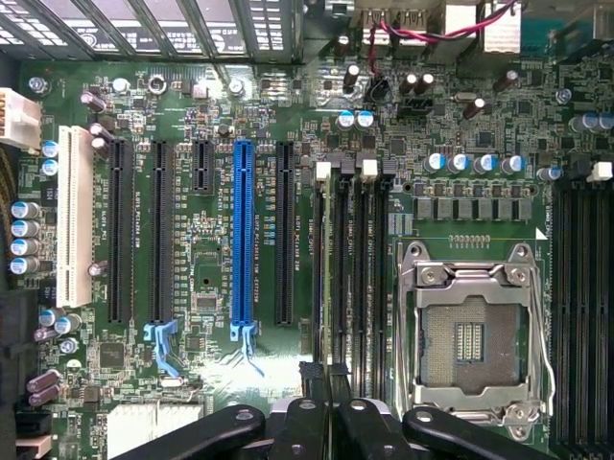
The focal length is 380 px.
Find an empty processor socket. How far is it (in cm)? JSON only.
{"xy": [471, 335], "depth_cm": 19.5}
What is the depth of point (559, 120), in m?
0.20
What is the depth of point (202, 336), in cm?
19.4
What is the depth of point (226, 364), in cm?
19.4
